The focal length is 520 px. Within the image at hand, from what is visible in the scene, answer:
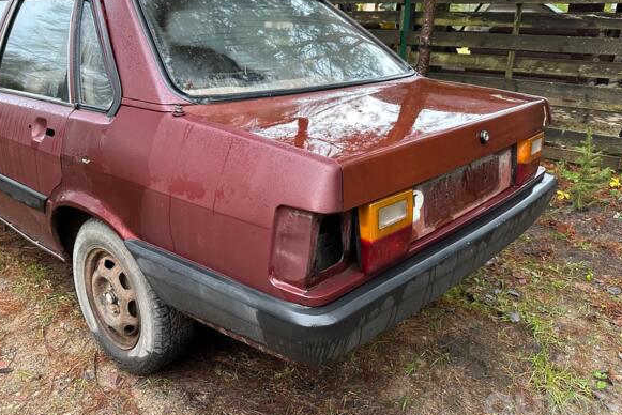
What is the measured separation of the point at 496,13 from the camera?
562 cm

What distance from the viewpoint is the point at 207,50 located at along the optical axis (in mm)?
2199

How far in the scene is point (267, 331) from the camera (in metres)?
1.68

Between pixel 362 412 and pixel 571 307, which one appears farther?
pixel 571 307

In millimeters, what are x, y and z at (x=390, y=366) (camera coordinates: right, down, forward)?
(373, 750, 2476)

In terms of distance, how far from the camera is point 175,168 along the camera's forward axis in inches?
71.3

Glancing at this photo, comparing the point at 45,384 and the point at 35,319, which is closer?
the point at 45,384

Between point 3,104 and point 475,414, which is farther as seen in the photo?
point 3,104

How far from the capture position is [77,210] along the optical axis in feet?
7.93

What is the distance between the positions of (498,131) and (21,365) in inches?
95.4

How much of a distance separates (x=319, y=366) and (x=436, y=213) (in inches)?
29.6

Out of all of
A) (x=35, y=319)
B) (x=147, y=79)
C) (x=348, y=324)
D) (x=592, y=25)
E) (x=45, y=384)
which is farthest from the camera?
(x=592, y=25)

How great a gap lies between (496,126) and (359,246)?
0.92m

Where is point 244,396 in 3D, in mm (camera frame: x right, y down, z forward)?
(-289, 820, 2261)

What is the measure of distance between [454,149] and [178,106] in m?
1.04

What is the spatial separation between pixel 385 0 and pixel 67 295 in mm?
5094

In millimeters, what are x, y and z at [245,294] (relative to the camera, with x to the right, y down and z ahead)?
(-214, 285, 1694)

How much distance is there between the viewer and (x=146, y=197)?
6.30ft

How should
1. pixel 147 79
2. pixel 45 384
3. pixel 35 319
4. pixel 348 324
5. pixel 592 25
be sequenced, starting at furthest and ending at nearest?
pixel 592 25 → pixel 35 319 → pixel 45 384 → pixel 147 79 → pixel 348 324

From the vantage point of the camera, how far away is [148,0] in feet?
7.17

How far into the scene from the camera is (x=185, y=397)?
7.38 ft

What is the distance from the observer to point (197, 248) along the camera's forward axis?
5.93 ft

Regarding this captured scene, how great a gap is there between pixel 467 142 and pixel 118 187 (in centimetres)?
138
